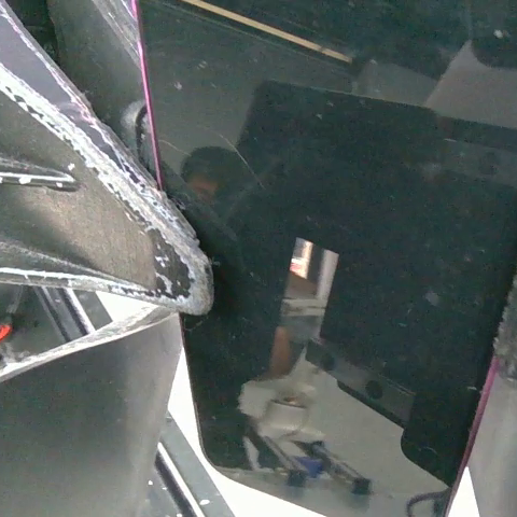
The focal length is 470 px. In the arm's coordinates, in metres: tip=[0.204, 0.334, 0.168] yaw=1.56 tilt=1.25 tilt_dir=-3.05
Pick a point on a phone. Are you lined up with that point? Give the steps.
Phone: pixel (354, 117)
Going straight down, the gripper lands at: (310, 313)
Offset right in the picture ≈ 0.032 m
Offset up in the picture ≈ 0.015 m
Picture right, in the arm's axes = (cos(yaw), sin(yaw)) = (cos(1.56), sin(1.56)) = (0.011, 1.000)
Picture up, in the arm's axes = (-sin(yaw), cos(yaw)) = (-1.000, 0.011)
Move = offset right × picture right + offset up × picture up = 0.032 × (0.011, 1.000) + 0.015 × (-1.000, 0.011) = (-0.015, 0.032) m
Goal = tip + move = (0.204, 0.334) + (-0.015, 0.032) = (0.189, 0.366) m
Length of the move = √((-0.015)² + 0.032²) = 0.035 m
Lined up (within 0.02 m)? 0.035 ≥ 0.02, so no
